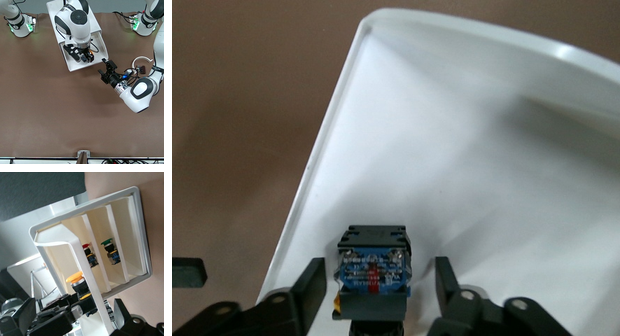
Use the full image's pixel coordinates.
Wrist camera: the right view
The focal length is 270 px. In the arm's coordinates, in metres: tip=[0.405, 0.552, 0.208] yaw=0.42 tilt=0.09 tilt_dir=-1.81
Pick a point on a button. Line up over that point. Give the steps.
Button: pixel (374, 269)
Going straight down, the gripper lands at: (379, 267)
Gap right in the picture ≈ 0.001 m
Gap up in the picture ≈ 0.020 m
Picture right, in the arm's axes = (cos(yaw), sin(yaw)) = (cos(0.42), sin(0.42)) = (0.913, 0.408)
Picture up, in the arm's axes = (-sin(yaw), cos(yaw)) = (-0.408, 0.913)
Move = gap right × picture right + gap up × picture up = 0.001 × (0.913, 0.408) + 0.020 × (-0.408, 0.913) = (-0.007, 0.019) m
Goal = tip + move = (0.405, 0.552) + (-0.007, 0.019) = (0.398, 0.571) m
Length of the move = √((-0.007)² + 0.019²) = 0.02025 m
Lined up to begin with (within 0.02 m)? 0.02025 ≥ 0.02, so no
